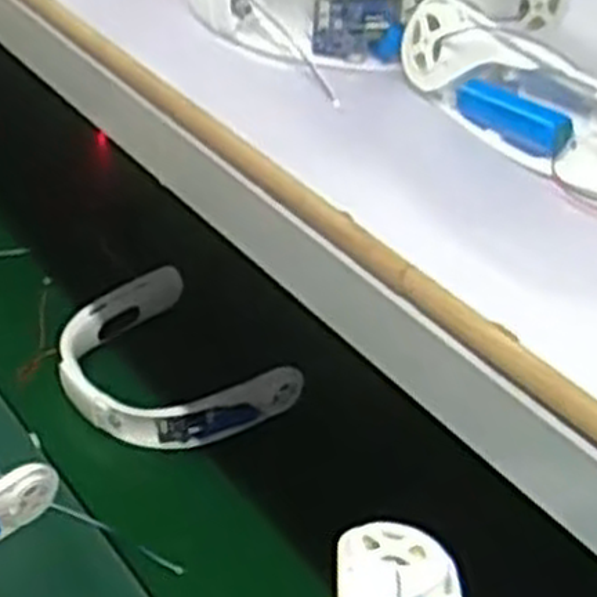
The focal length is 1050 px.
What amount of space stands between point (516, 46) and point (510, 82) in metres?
0.022

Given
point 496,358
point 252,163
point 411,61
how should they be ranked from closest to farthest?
point 496,358
point 252,163
point 411,61

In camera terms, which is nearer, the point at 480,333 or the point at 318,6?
the point at 480,333

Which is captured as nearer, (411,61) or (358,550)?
(358,550)

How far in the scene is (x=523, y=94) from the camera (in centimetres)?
55.1

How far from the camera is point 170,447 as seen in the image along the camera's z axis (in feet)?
3.461

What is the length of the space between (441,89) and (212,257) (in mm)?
746

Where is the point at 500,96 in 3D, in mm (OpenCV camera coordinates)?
(103, -103, 559)

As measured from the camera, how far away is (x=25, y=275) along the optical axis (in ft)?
4.213

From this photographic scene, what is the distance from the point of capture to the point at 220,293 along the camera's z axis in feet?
4.220

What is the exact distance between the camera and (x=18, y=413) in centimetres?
108.4

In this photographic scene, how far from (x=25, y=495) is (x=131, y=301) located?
1.212 feet

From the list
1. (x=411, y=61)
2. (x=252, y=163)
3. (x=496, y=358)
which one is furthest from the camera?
(x=411, y=61)

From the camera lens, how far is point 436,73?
582 millimetres

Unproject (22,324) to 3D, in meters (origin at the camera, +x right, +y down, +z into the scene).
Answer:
(-0.334, 0.030, 1.254)

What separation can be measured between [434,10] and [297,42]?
8.5 cm

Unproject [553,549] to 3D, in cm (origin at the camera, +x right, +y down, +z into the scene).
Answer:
(26.3, 26.0, 109.8)

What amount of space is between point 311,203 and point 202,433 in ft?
1.874

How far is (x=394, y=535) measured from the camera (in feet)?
1.558

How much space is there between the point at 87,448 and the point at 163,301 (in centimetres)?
20.6

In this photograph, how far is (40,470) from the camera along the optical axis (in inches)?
33.35

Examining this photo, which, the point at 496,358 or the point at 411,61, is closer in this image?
the point at 496,358

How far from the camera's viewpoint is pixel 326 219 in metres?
0.504
